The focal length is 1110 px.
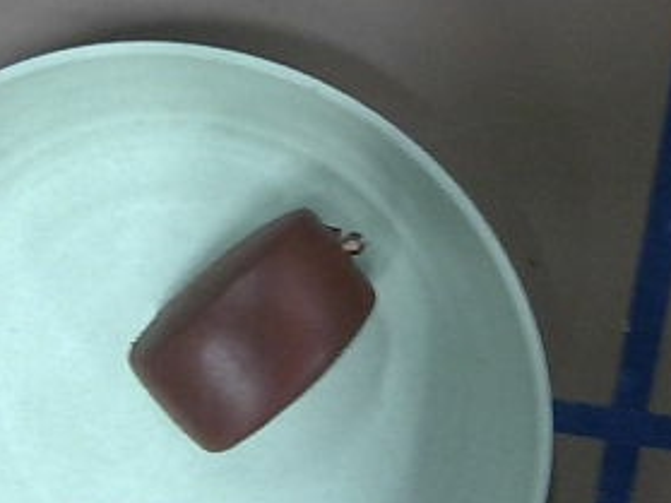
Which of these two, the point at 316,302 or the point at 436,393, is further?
the point at 436,393

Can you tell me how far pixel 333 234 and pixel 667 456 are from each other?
0.11 meters

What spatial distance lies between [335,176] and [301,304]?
0.04m

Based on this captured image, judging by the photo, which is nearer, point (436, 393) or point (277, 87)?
point (277, 87)

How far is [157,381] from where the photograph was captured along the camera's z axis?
0.28 m

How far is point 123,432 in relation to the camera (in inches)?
12.49

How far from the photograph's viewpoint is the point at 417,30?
28.6 centimetres

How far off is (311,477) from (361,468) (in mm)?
14

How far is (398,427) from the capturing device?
1.017ft

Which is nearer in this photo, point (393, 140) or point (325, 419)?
point (393, 140)

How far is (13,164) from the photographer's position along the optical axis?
0.30 m

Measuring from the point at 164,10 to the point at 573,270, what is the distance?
12.9cm

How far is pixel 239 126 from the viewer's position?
0.29 meters

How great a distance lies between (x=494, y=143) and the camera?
29.3 cm

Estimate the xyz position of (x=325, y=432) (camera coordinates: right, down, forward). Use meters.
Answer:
(-0.003, 0.049, 0.313)

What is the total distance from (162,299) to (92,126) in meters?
0.05

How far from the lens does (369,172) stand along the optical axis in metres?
0.29

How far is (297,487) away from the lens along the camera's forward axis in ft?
1.04

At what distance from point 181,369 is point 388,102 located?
0.09m

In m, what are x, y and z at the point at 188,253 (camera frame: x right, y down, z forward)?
(-0.040, 0.000, 0.302)

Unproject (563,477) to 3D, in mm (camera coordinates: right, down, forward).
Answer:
(64, 62, 316)
